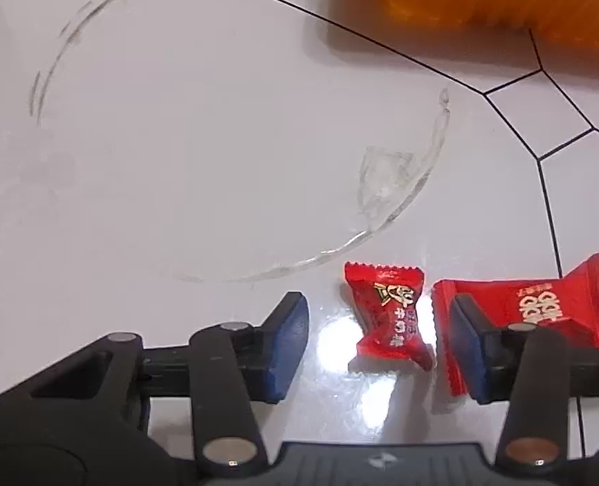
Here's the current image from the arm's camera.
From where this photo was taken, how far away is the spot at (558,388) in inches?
2.9
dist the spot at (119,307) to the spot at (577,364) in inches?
6.6
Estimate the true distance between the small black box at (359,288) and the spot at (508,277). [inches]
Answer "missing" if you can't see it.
missing
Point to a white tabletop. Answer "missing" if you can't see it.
(153,128)
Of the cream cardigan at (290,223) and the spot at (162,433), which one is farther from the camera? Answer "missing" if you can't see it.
missing
